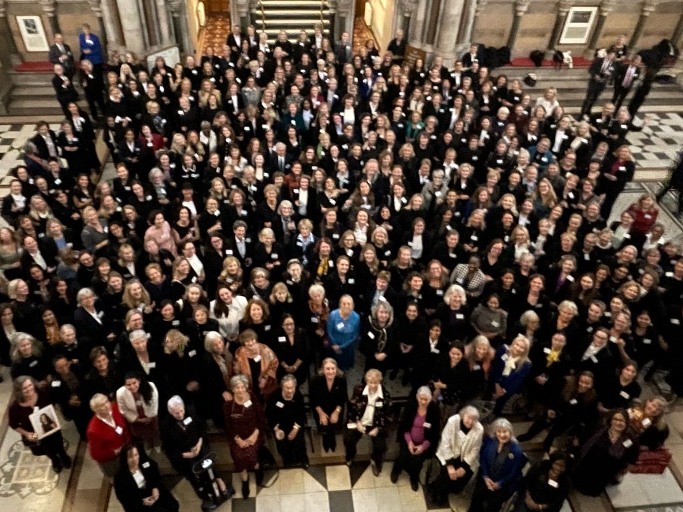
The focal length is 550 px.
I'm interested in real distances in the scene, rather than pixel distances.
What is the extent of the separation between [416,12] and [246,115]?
6.63 meters

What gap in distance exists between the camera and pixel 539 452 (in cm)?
725

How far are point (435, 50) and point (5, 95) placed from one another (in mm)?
11145

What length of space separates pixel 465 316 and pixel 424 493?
2172 millimetres

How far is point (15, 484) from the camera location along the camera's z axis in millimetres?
6511

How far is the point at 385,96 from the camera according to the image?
11.5 meters

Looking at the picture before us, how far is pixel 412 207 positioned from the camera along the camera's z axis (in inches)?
323

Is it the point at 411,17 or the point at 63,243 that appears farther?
the point at 411,17

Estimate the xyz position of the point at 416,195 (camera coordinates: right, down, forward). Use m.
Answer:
(1.10, -0.91, 8.14)

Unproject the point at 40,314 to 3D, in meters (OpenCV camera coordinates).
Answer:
(-3.68, 0.71, 6.57)

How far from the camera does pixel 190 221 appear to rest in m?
8.09

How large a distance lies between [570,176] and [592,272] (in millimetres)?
1791

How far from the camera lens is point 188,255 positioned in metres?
7.24

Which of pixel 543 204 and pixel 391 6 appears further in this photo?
pixel 391 6

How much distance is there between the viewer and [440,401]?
20.8 feet

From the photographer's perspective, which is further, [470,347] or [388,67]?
[388,67]

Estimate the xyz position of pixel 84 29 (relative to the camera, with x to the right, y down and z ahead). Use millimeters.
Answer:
(-6122, -5401, 12506)

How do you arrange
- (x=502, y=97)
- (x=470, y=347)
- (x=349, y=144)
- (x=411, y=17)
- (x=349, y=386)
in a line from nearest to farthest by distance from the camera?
(x=470, y=347)
(x=349, y=386)
(x=349, y=144)
(x=502, y=97)
(x=411, y=17)

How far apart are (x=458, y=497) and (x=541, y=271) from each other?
3320 mm

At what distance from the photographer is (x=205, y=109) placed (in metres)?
10.3

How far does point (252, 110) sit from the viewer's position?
1034cm

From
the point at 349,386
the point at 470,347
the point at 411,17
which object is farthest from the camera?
the point at 411,17

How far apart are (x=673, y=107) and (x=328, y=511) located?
14.8 meters
